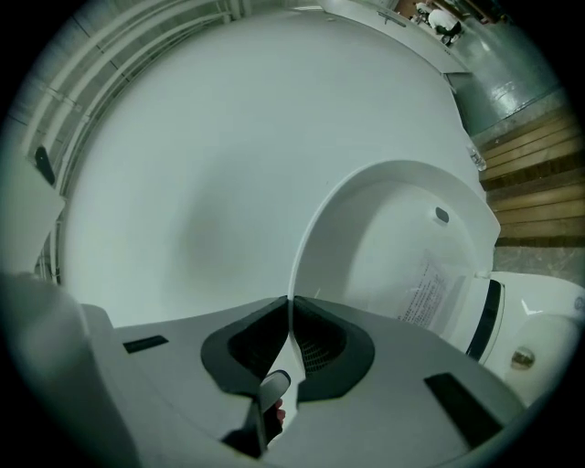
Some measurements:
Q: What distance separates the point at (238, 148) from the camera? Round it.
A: 32 centimeters.
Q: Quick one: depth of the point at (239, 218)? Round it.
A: 31 centimeters.
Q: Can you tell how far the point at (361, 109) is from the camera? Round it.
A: 35 centimeters.
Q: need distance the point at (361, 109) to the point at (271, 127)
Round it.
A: 32 centimeters.
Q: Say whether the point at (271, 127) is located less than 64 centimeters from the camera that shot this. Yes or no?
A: Yes.
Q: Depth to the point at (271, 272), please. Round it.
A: 31 centimeters.
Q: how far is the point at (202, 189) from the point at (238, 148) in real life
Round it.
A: 14 centimeters.
